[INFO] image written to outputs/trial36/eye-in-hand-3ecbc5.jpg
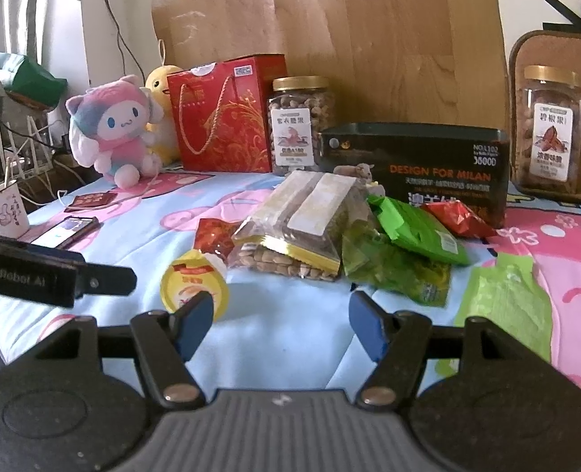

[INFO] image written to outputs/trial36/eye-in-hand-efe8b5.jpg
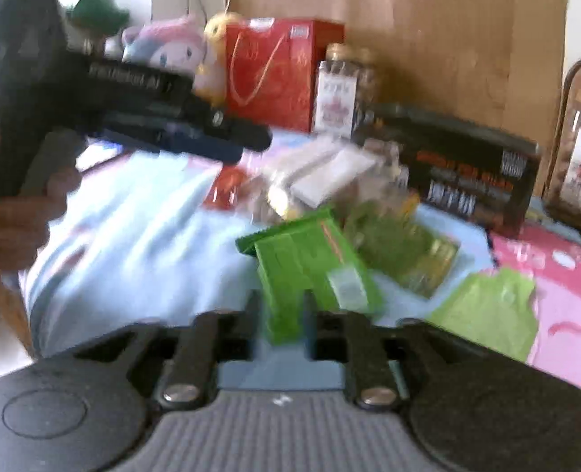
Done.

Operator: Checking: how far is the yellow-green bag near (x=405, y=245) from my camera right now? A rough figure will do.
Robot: Approx. 23 centimeters.
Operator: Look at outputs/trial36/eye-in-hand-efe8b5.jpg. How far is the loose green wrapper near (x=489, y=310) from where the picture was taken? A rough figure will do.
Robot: Approx. 18 centimeters.
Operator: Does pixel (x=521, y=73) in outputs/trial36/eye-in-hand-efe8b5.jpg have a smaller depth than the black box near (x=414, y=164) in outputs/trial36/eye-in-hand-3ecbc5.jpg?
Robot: No.
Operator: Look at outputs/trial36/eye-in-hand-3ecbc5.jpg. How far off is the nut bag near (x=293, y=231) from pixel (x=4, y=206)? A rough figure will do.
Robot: Approx. 47 centimeters.
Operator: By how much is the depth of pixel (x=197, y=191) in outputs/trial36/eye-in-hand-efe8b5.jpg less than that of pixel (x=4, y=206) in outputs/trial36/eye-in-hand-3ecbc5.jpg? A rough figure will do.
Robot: 5 centimeters.
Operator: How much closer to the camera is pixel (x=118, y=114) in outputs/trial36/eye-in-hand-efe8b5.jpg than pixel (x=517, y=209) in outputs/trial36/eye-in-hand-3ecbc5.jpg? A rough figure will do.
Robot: 18 centimeters.
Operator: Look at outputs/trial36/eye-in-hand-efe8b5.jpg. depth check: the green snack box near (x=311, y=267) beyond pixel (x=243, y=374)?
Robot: Yes.
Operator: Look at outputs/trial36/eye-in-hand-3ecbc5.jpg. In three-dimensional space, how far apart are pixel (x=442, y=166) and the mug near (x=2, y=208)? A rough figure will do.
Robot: Approx. 60 centimeters.
